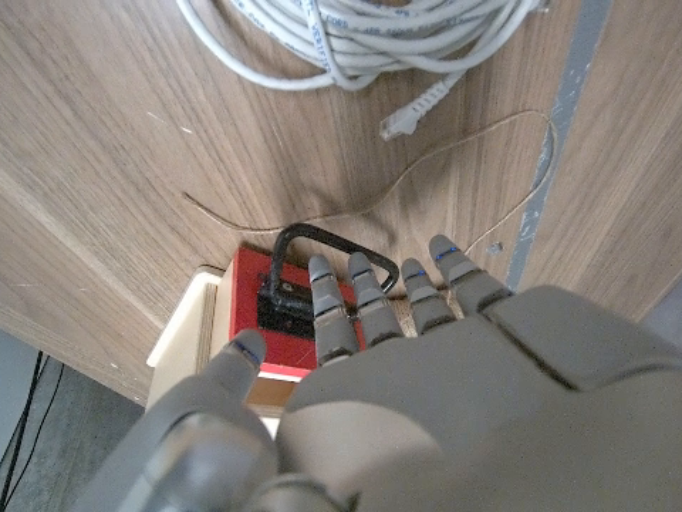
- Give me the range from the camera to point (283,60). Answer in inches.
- about 6.9 in
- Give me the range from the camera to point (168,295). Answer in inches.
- about 11.0 in
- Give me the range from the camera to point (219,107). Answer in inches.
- about 7.3 in
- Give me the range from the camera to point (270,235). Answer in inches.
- about 10.0 in
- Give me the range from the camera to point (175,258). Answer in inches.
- about 9.9 in
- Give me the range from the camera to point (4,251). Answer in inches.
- about 8.8 in
